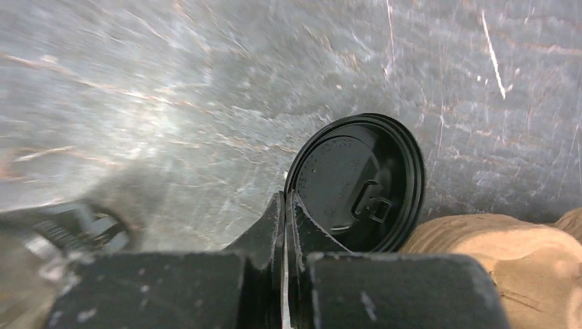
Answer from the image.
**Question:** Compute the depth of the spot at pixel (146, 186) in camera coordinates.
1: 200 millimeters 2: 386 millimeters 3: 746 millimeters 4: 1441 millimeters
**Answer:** 1: 200 millimeters

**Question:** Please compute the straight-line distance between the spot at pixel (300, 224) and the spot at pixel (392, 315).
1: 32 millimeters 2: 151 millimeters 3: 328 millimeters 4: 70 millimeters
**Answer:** 4: 70 millimeters

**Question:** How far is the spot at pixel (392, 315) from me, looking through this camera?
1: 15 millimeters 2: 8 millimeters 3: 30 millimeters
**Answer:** 3: 30 millimeters

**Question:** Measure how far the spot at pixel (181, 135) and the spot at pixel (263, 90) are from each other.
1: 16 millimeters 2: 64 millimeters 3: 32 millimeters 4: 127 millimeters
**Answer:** 2: 64 millimeters

